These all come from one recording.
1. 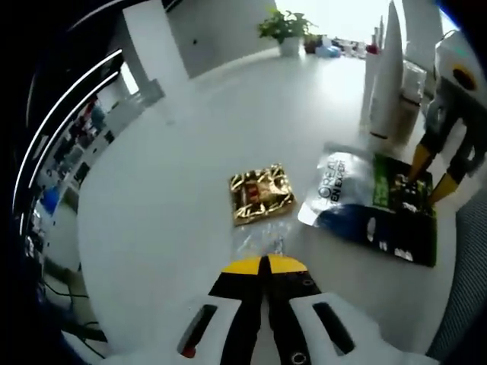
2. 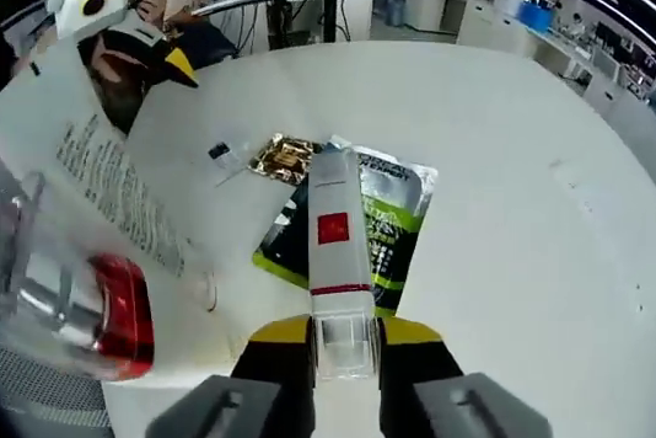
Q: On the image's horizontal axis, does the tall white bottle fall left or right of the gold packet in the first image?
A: right
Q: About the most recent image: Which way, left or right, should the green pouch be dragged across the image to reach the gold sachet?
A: left
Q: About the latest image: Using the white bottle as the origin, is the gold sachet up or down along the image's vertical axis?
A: up
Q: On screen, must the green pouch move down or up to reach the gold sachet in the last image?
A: up
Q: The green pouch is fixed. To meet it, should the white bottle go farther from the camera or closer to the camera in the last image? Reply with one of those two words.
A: farther
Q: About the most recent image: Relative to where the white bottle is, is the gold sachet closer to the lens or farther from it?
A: farther
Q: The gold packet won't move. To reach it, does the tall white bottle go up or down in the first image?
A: down
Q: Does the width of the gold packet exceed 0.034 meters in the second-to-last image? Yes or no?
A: yes
